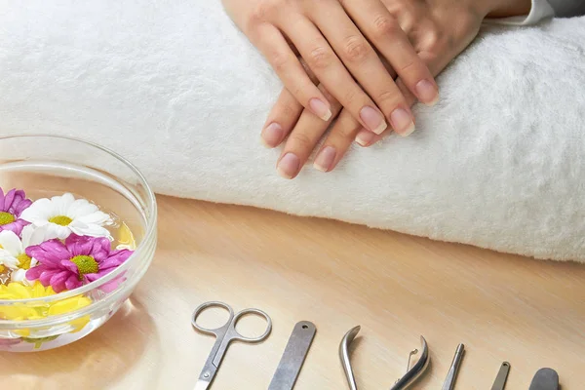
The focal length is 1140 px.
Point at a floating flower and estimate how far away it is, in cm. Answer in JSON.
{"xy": [74, 261], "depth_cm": 69.5}
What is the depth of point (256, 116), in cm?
74.4
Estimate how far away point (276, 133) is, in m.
0.74
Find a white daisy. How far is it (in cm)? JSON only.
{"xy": [67, 216], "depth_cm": 73.5}
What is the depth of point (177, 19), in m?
0.76
